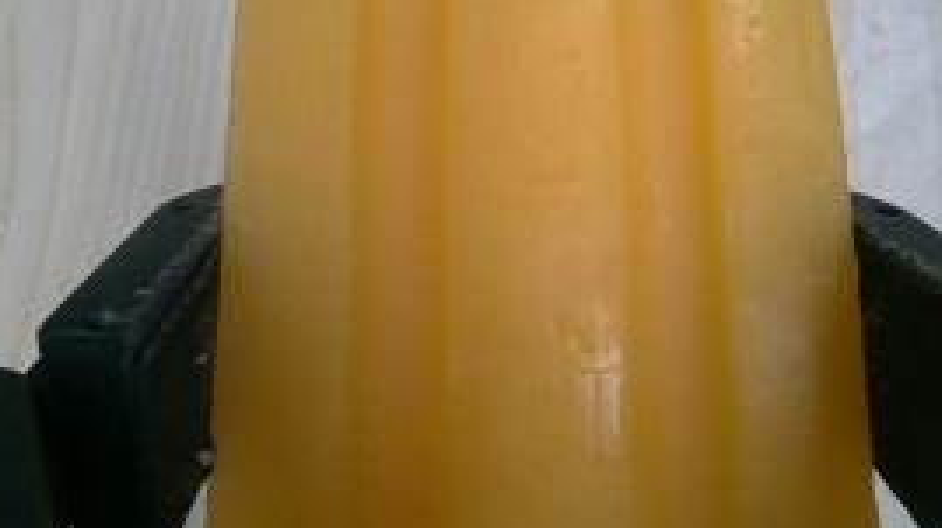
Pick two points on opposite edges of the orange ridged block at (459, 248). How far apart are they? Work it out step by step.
Real span ~ 6.5 cm
Edges: (225, 248), (849, 248)
Span in pixels = 849 - 225 = 624 px
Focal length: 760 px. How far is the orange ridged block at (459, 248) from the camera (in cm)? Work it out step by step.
Depth = focal length * real span / span in pixels = 760 * 6.5 / 624 = 7.9 cm
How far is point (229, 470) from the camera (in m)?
0.076
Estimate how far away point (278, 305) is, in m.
0.078
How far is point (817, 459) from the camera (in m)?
0.075
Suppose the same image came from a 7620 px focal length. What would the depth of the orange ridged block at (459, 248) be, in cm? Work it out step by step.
Depth = focal length * real span / span in pixels = 7620 * 6.5 / 624 = 79.4 cm
